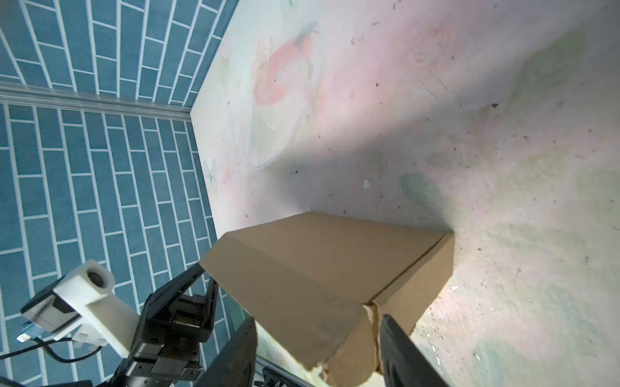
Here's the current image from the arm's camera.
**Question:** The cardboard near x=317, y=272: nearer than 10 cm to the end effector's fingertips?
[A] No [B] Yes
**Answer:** [B]

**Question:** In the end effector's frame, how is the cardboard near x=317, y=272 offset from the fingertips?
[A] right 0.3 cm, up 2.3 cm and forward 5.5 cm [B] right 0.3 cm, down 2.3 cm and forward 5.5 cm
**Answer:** [B]

